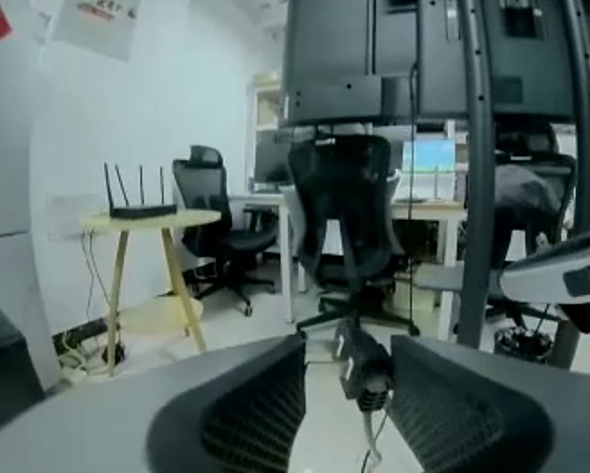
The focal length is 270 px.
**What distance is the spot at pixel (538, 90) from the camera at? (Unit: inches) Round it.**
14in

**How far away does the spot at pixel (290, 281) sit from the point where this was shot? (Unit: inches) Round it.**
64in

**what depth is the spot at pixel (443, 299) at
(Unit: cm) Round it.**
122cm

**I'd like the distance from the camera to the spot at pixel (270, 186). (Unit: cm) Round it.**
251cm

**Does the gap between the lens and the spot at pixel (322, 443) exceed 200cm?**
no

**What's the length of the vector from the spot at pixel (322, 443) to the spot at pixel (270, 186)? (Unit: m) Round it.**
2.08m

